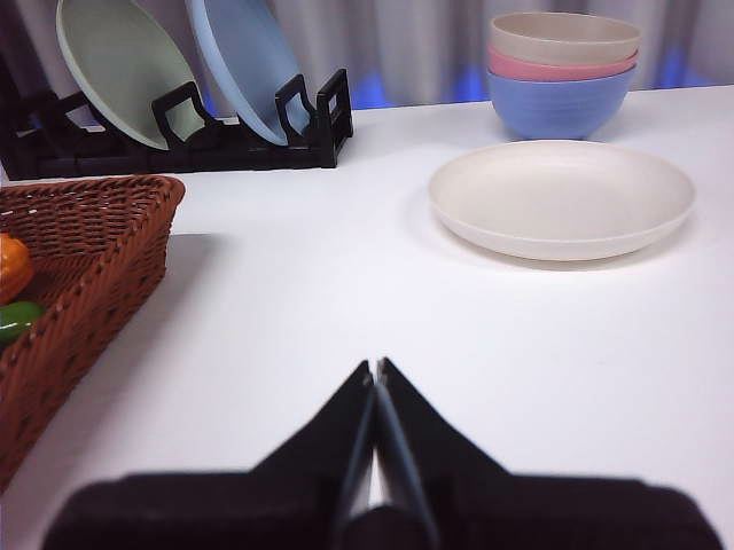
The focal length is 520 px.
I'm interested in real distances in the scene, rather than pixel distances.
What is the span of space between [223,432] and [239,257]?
18.5 cm

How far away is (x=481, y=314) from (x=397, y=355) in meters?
0.064

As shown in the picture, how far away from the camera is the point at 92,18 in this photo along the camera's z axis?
1.890ft

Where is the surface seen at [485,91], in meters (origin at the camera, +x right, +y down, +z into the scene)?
(0.162, -0.271, 0.768)

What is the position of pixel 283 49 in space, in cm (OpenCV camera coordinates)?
(-11.6, -28.1, 65.1)

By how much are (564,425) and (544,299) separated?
10.3cm

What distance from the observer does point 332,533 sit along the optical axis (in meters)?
0.071

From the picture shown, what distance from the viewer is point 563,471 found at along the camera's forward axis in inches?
8.98

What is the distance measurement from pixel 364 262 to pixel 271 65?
359mm

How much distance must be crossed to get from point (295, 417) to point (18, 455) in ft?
0.437

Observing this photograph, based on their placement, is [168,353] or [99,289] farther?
[168,353]

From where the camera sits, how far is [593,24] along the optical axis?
0.574 meters

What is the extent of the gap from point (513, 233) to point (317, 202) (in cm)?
19.4

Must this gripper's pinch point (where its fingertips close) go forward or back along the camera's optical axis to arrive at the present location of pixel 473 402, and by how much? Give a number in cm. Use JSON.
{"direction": "forward", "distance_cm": 14.2}

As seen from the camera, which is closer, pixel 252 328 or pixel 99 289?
pixel 99 289

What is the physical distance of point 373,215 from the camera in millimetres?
464

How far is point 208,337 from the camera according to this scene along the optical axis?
331 mm

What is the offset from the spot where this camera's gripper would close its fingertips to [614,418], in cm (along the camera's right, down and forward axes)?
(11.3, 4.0, 12.6)

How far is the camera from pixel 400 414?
0.321 ft

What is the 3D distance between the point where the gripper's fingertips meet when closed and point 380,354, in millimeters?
181

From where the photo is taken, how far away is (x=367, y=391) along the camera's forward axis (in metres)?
0.108

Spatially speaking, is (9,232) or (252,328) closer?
(252,328)

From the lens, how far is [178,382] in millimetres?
297

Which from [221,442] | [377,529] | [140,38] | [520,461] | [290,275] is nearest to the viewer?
[377,529]

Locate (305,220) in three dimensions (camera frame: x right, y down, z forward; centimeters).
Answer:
(-6.4, -4.8, 46.7)

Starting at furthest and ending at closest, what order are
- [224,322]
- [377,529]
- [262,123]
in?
[262,123] > [224,322] > [377,529]

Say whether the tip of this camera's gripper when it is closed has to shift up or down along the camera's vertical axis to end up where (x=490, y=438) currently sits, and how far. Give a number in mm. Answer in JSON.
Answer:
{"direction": "down", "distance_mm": 49}
